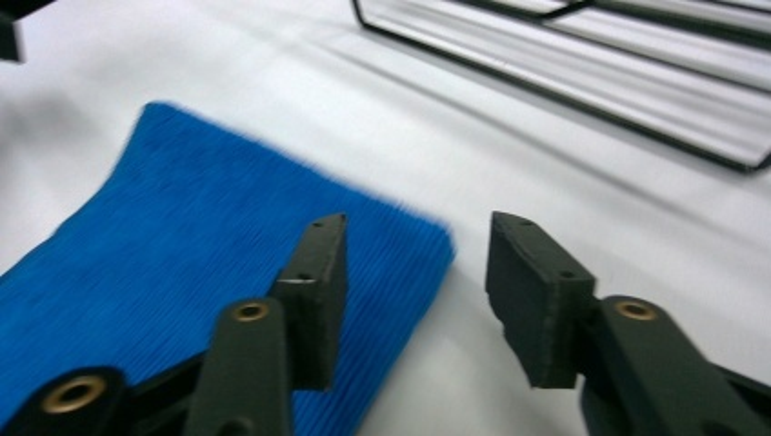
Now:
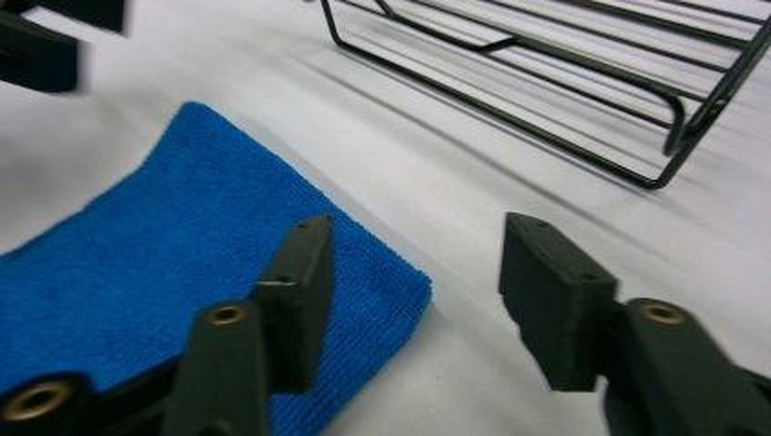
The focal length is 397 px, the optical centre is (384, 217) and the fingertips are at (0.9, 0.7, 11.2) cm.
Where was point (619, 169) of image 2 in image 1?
[705, 154]
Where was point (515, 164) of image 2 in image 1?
[579, 151]
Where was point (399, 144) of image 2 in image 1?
[441, 133]
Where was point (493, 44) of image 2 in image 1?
[561, 10]
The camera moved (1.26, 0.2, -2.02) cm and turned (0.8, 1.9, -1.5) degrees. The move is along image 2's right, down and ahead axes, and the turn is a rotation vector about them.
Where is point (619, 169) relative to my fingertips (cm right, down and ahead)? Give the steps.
In image 1: (705, 154)
Lens distortion: small
Corrected for the turn = (705, 154) rotated by (-0.8, -1.9, 1.5) degrees = (685, 169)
Parallax in x = 685 − 619 = 66 px
Pixels from centre = 685 − 384 = 301 px
Depth = (focal length × move right − pixels from centre × move ahead) / parallax = (397 × 1.26 − 301 × (-2.02)) / 66 = (500.22 − (-608.02)) / 66 = 1108.24 / 66 = 16.8 cm
Right of the camera = (x − centre x) × depth / focal length = (619 − 384) × 16.8 / 397 = 9.9 cm
Down from the camera = (y − centre y) × depth / focal length = (169 − 217) × 16.8 / 397 = -2.0 cm
From the fingertips = (right, down, depth) − fingertips = (9.9, -2.0, 16.8) − (0.9, 0.7, 11.2) = (9.0, -2.7, 5.6) cm
Between the fingers? no
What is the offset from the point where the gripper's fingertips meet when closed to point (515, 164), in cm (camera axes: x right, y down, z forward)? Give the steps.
In image 1: (579, 151)
Lens distortion: small
Corrected for the turn = (579, 151) rotated by (-0.8, -1.9, 1.5) degrees = (564, 163)
Parallax in x = 564 − 515 = 49 px
Pixels from centre = 564 − 384 = 180 px
Depth = (focal length × move right − pixels from centre × move ahead) / parallax = (397 × 1.26 − 180 × (-2.02)) / 49 = (500.22 − (-363.6)) / 49 = 863.82 / 49 = 17.6 cm
Right of the camera = (x − centre x) × depth / focal length = (515 − 384) × 17.6 / 397 = 5.8 cm
Down from the camera = (y − centre y) × depth / focal length = (164 − 217) × 17.6 / 397 = -2.3 cm
From the fingertips = (right, down, depth) − fingertips = (5.8, -2.3, 17.6) − (0.9, 0.7, 11.2) = (4.9, -3.0, 6.4) cm
Between the fingers? no
